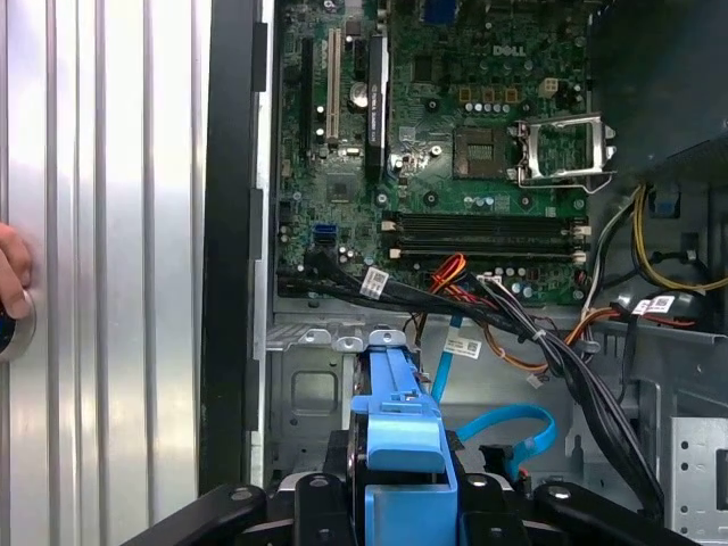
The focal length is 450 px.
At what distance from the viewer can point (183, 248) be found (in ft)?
1.207

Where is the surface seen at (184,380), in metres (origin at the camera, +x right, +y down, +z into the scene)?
(-0.144, 0.084, 0.367)

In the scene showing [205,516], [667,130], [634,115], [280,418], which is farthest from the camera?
[280,418]

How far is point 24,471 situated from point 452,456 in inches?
15.70

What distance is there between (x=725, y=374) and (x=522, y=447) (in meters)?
0.108

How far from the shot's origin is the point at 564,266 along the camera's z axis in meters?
0.355

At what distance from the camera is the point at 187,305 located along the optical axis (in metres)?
0.368

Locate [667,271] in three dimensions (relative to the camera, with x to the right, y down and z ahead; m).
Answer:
(0.248, -0.005, 0.363)

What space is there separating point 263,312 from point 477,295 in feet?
0.524

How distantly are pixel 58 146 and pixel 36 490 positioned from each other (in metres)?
0.281

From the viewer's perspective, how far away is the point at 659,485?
0.779 feet

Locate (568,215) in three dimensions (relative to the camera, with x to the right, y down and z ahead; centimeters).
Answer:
(16.3, -4.9, 35.4)

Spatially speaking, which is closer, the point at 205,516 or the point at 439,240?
the point at 205,516

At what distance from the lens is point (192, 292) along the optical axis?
0.368 metres

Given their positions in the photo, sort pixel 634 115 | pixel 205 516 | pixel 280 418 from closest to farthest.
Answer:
pixel 205 516 < pixel 634 115 < pixel 280 418

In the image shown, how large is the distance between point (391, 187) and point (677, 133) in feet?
0.614

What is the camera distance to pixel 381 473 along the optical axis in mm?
111

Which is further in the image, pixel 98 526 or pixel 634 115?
pixel 98 526

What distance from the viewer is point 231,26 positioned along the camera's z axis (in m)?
0.195

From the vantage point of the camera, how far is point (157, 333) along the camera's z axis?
36.7 centimetres

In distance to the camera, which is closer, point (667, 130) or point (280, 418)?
point (667, 130)

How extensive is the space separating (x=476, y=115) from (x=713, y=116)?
0.157 meters

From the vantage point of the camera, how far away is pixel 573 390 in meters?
0.280
